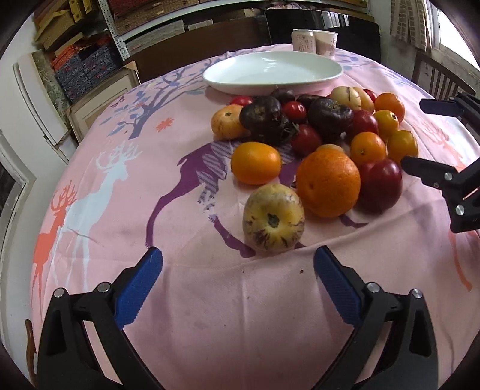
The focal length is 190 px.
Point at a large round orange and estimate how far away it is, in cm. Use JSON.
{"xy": [327, 176], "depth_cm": 10.0}
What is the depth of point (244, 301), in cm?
10.3
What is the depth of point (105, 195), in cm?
19.0
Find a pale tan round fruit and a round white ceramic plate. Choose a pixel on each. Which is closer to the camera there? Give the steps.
Pale tan round fruit: pixel (274, 214), depth ≈ 9.9 cm
Round white ceramic plate: pixel (252, 73), depth ≈ 31.0 cm
Compare the depths: 9.9 < 31.0
Answer: pale tan round fruit
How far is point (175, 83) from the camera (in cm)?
39.7
